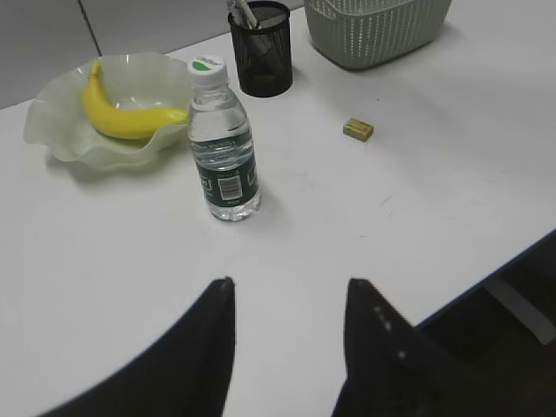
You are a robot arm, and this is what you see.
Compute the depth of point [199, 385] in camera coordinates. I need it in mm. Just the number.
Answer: 80
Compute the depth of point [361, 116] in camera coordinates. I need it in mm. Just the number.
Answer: 555
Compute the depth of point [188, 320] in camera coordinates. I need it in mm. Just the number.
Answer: 94
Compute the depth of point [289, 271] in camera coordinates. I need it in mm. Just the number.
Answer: 410
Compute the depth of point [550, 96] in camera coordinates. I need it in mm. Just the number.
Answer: 553
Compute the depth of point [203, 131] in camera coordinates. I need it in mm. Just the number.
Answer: 365
